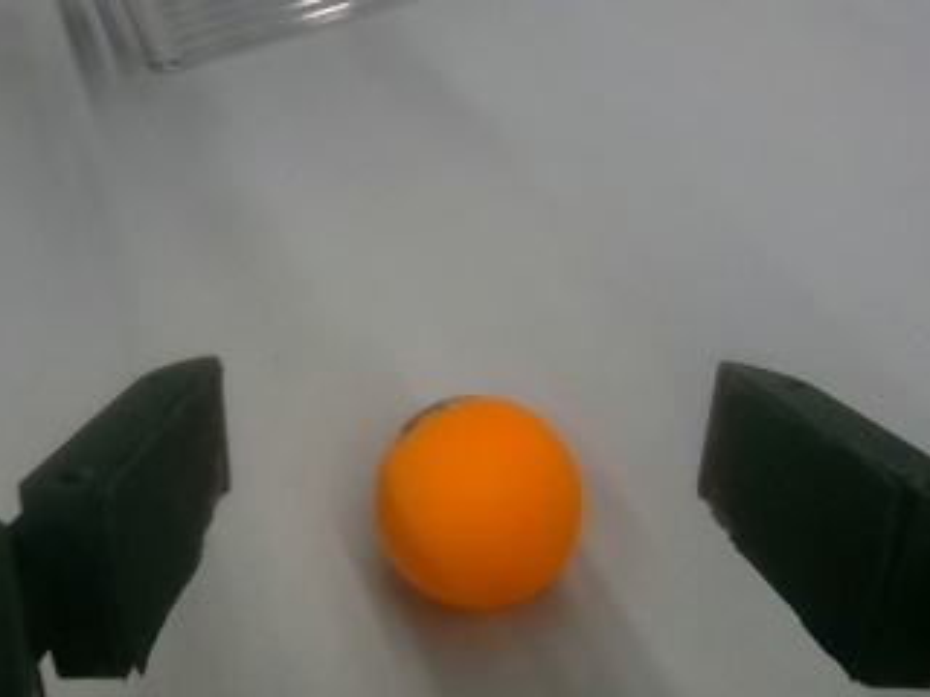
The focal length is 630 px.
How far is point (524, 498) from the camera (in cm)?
11.1
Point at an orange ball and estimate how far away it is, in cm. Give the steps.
Position in the image: (478, 503)
Edge pixels: (478, 396), (478, 605)
Span in the image = 605 - 396 = 209 px
Actual span ≈ 3.8 cm
Depth = focal length · actual span / span in the image = 630 · 3.8 / 209 = 11.5 cm
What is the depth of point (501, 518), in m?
0.111
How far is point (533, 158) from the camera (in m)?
0.210
